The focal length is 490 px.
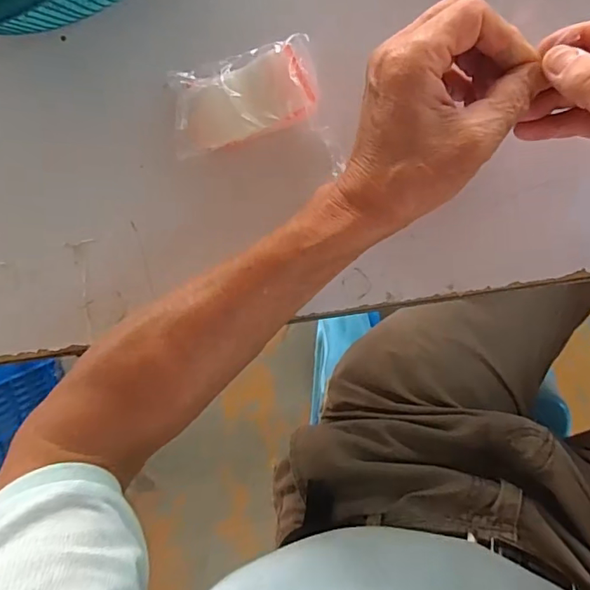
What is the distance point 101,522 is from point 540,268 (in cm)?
28.4

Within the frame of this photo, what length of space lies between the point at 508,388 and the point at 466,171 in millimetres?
280

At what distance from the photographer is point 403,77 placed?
0.213 meters

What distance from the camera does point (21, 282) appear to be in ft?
1.260

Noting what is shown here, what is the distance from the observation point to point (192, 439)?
1255 millimetres

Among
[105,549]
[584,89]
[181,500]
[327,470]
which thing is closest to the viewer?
[584,89]

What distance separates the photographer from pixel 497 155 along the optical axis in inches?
11.48

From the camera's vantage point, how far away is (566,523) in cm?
38.7

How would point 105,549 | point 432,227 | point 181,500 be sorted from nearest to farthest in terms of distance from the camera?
point 105,549 → point 432,227 → point 181,500

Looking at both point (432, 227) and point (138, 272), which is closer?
point (432, 227)

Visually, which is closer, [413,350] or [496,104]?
[496,104]

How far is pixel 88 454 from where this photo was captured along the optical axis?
30.1 cm

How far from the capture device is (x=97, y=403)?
0.301 meters

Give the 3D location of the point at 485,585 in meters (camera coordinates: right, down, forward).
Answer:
(0.126, 0.186, 0.340)

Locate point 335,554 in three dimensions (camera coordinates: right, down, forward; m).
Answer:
(0.027, 0.152, 0.322)

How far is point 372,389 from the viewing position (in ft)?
1.450

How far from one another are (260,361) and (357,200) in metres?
1.036

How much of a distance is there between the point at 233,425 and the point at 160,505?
21.7 cm

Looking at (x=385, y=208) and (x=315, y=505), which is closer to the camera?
(x=385, y=208)

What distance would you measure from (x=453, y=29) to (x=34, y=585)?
307mm

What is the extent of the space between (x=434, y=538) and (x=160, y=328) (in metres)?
0.229

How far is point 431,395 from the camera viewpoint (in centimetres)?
42.5

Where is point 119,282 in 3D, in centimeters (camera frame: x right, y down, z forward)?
(-11.9, -1.1, 36.0)
